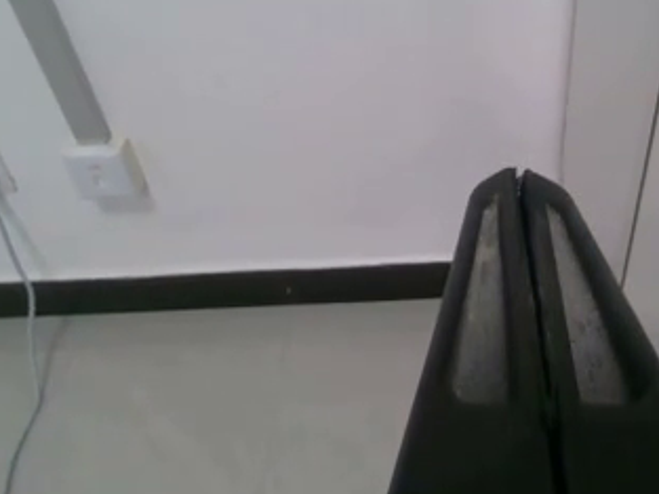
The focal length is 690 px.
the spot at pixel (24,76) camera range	34.9 inches.
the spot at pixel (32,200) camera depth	39.9 inches.
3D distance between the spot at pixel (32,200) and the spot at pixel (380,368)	20.7 inches.
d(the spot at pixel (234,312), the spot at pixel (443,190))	15.2 inches.
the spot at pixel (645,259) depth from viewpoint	24.6 inches.
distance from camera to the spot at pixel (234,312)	43.8 inches.
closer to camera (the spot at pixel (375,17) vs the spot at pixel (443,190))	The spot at pixel (375,17).
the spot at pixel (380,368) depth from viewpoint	39.9 inches.
